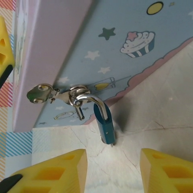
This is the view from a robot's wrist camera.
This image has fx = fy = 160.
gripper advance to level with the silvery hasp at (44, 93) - 0.013 m
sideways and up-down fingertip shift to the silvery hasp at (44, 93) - 0.039 m left and 0.035 m up
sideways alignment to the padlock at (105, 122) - 0.006 m left
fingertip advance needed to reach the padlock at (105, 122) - 0.026 m
